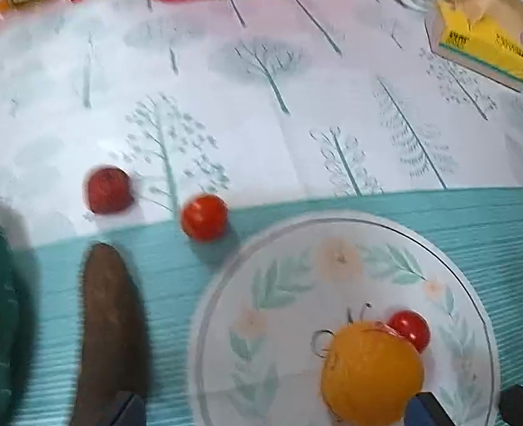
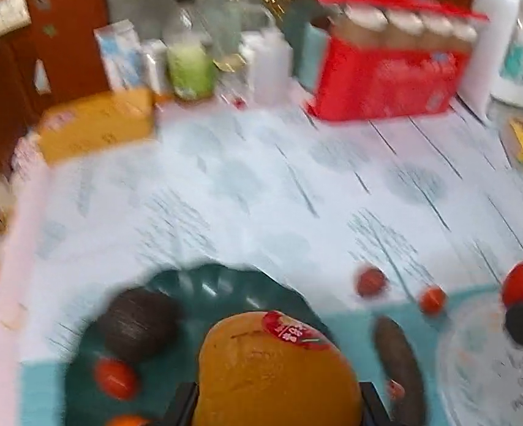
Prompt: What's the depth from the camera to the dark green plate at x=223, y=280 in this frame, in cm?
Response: The dark green plate at x=223, y=280 sits about 34.0 cm away.

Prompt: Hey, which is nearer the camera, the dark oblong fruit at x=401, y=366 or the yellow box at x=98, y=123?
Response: The dark oblong fruit, it seems.

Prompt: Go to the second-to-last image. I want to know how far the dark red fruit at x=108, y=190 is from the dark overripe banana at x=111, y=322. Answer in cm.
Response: Somewhere around 8.5 cm.

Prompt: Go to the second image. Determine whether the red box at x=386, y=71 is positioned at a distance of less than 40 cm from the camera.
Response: no

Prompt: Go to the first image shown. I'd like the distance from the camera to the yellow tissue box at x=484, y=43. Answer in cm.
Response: It's roughly 36.1 cm from the lens.

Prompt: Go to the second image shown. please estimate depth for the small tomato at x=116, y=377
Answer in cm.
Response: Depth: 26.1 cm.

